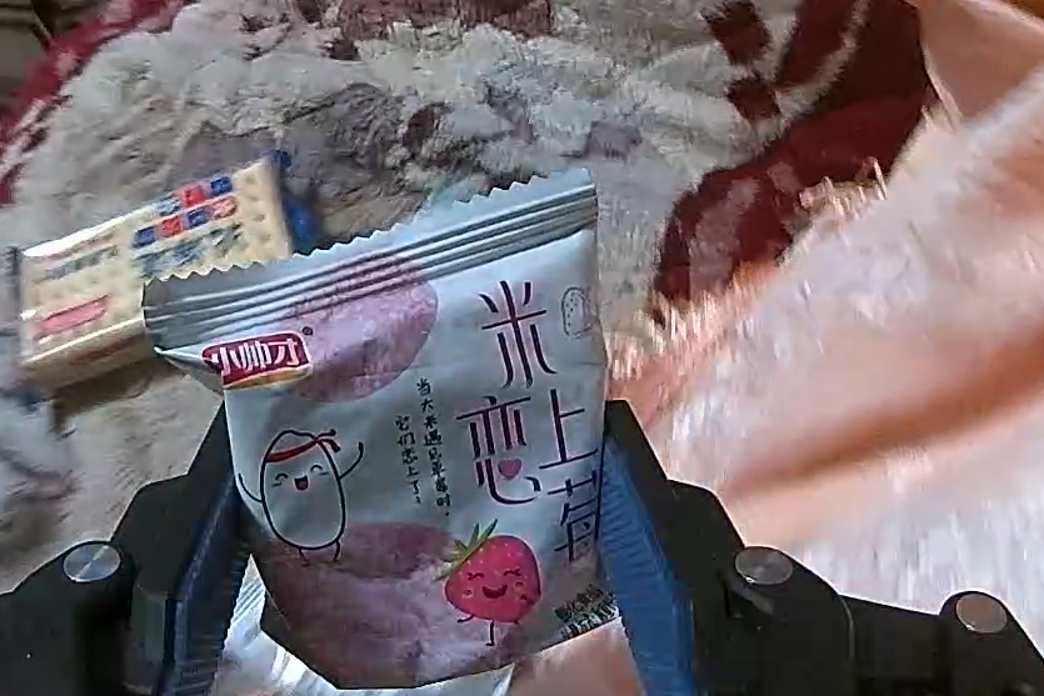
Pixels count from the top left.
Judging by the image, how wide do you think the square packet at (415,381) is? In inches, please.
I'd say 2.0 inches.
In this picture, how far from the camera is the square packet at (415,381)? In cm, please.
It's 9.9 centimetres away.
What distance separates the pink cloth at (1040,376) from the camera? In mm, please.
124 millimetres.
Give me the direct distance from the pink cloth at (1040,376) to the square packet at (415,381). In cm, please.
I'd say 13.5 centimetres.
